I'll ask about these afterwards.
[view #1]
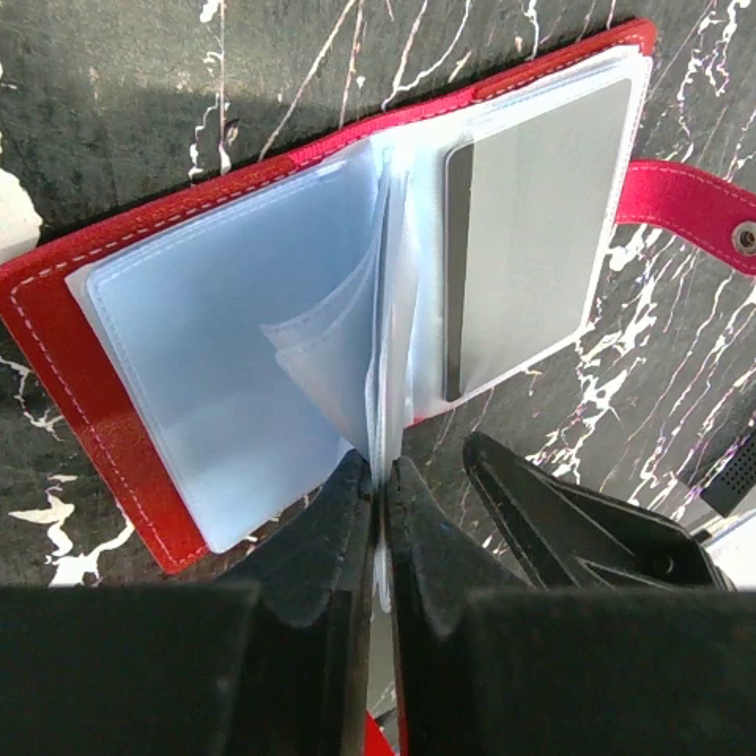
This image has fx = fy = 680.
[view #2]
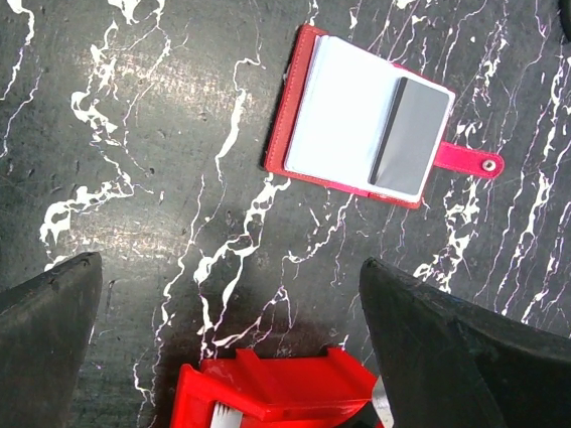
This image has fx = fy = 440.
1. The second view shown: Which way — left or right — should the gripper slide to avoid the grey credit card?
left
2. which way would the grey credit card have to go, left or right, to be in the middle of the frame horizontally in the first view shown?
left
